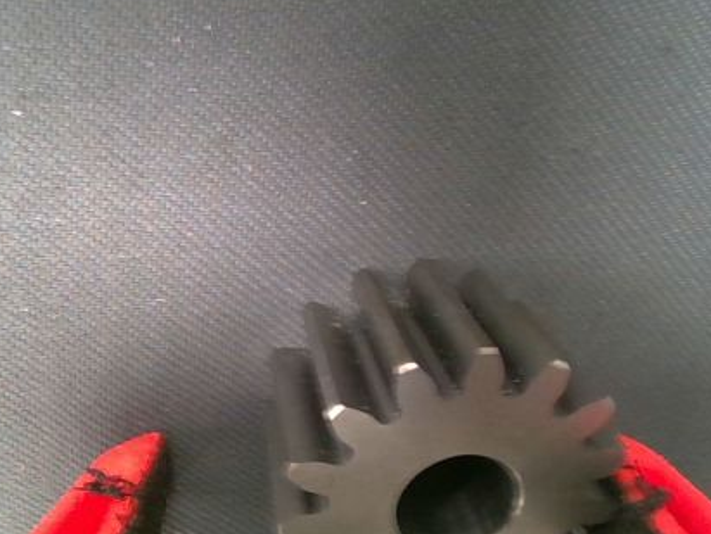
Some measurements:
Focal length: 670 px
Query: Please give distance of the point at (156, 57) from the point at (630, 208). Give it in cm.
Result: 7.0 centimeters
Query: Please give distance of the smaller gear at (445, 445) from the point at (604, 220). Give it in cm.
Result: 4.6 centimeters
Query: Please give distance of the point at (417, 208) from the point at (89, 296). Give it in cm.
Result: 4.7 centimeters
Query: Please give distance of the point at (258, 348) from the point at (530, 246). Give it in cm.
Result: 4.3 centimeters
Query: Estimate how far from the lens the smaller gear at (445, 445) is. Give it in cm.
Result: 7.4 centimeters
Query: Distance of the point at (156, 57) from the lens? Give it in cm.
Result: 8.0 centimeters
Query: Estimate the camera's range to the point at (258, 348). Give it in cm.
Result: 9.8 centimeters
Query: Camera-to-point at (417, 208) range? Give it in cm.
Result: 9.4 centimeters
